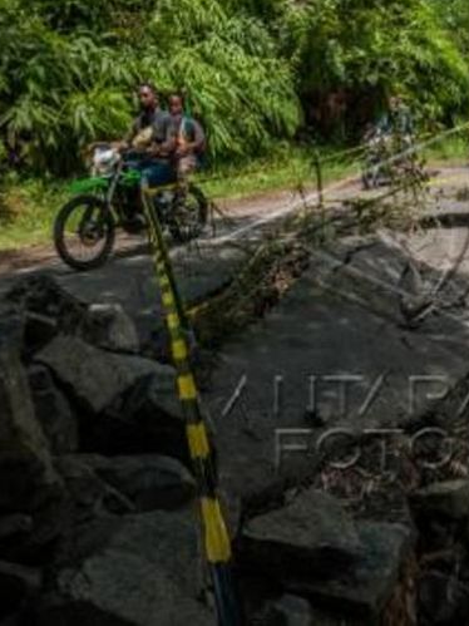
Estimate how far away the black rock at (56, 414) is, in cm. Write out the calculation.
Edge pixels: (33, 363), (72, 452)
Real size: about 43.1 cm
Size in the image = sqrt((72 - 33)^2 + (452 - 363)^2) = 97 px
Focal length: about 850 px
Distance = focal length * real size / size in the image = 850 * 43.1 / 97 = 377.7 cm
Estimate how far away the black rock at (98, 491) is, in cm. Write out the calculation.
Edge pixels: (60, 456), (110, 515)
Real size: about 31.6 cm
Size in the image = sqrt((110 - 60)^2 + (515 - 456)^2) = 77 px
Distance = focal length * real size / size in the image = 850 * 31.6 / 77 = 348.8 cm
